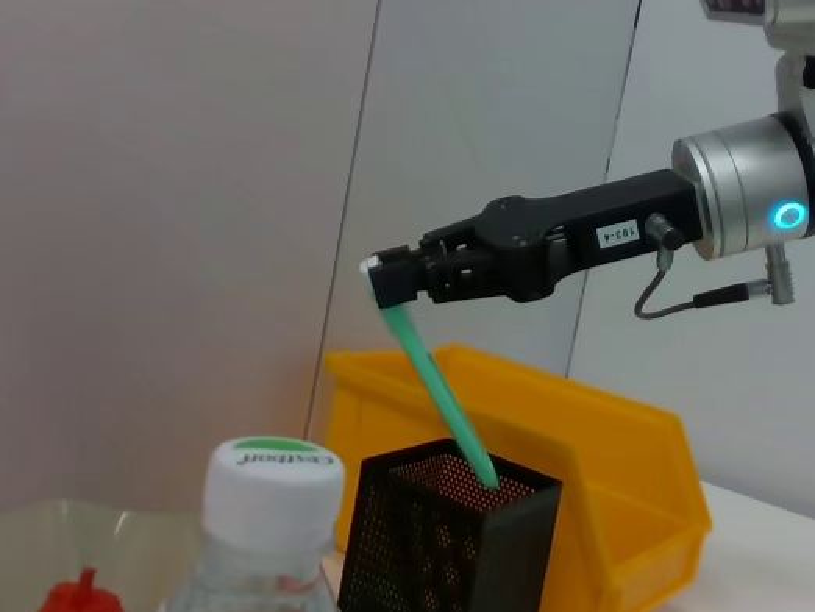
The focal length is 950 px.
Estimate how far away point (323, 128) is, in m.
0.580
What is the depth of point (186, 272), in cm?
51.2
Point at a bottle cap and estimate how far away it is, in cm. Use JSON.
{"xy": [272, 489], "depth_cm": 21.3}
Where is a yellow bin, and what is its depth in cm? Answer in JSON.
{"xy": [633, 525], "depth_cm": 59.9}
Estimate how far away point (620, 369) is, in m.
0.968
